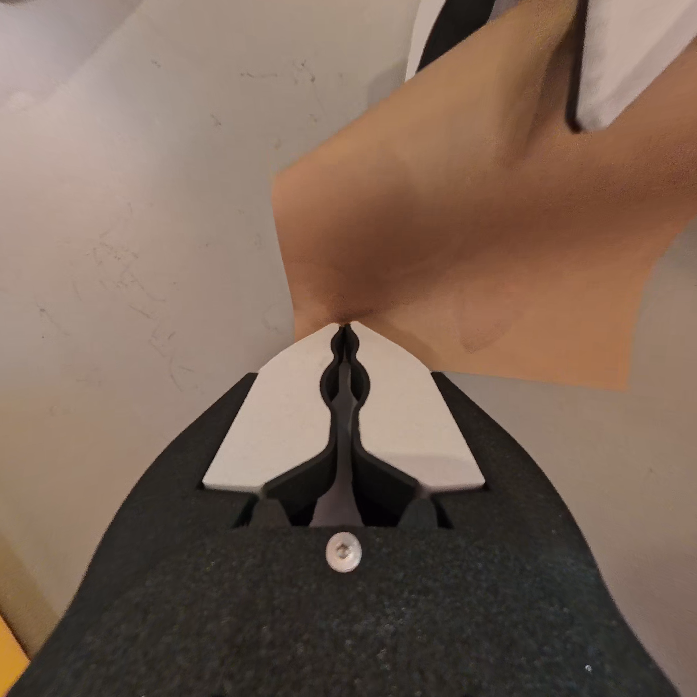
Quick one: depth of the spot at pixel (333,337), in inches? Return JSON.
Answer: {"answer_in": 4.5}
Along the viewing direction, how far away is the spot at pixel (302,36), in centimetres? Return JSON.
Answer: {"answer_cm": 16.0}
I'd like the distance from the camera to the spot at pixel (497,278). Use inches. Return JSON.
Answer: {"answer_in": 5.3}
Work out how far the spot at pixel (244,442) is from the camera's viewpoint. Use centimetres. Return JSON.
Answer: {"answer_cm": 7.2}
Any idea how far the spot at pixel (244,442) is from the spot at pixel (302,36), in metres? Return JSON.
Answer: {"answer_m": 0.213}
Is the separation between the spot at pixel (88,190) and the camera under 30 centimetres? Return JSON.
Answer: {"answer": true}
